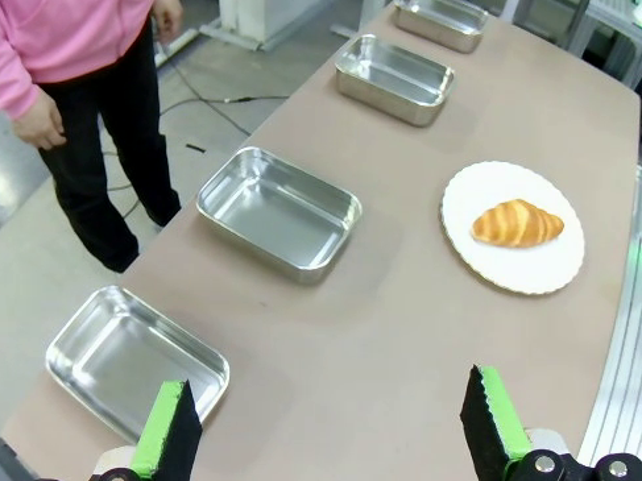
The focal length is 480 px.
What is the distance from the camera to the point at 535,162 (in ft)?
2.418

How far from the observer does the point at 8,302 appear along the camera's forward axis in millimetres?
1437

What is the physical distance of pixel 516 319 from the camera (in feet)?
1.899

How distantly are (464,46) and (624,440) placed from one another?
778 mm

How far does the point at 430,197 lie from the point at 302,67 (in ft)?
5.556

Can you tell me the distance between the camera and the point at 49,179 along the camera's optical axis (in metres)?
1.724

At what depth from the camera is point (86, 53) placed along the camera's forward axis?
2.513ft

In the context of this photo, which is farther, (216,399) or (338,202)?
(338,202)

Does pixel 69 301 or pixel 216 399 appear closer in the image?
pixel 216 399

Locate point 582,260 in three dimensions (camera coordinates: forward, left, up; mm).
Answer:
(619, -376, -25)

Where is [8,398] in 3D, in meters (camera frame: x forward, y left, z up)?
(1.264, 1.015, -0.510)

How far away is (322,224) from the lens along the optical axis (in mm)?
620

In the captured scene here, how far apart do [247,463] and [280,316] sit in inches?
6.85

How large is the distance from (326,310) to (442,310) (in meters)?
0.145

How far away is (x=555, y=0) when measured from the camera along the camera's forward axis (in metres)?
2.966

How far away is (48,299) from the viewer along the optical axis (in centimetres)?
146.1

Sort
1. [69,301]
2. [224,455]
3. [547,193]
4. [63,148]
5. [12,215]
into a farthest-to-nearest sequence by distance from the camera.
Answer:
[12,215]
[69,301]
[63,148]
[547,193]
[224,455]

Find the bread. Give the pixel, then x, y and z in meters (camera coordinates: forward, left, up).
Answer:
(516,224), at (0.608, -0.262, 0.023)
